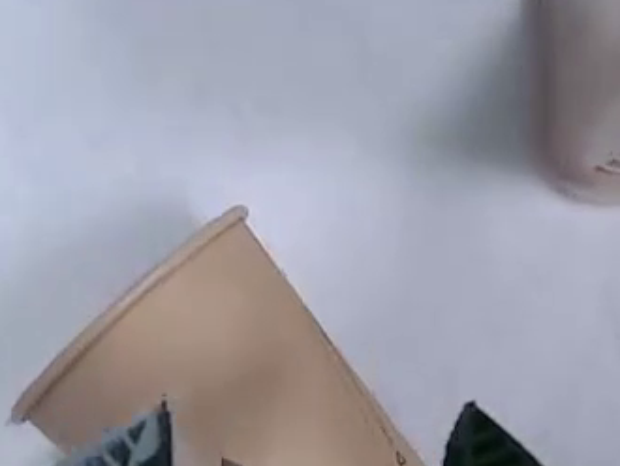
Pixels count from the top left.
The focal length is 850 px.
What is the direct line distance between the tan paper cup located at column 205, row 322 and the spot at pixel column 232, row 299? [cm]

0.8

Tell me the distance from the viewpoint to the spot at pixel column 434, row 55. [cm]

23.4

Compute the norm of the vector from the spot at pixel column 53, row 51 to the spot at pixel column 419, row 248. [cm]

12.4

